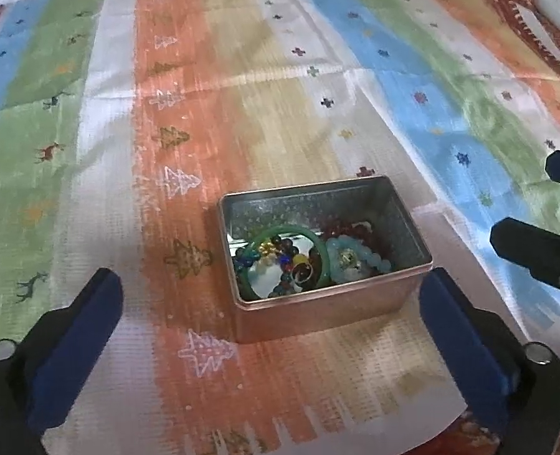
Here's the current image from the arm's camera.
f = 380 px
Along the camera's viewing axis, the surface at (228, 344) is 276mm out.
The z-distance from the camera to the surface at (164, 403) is 237mm.
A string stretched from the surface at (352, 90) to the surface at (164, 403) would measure 410mm.
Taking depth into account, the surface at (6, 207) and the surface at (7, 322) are 123mm apart.
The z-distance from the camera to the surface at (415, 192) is 365mm.
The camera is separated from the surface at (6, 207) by 306mm.
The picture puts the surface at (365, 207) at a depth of 330mm.
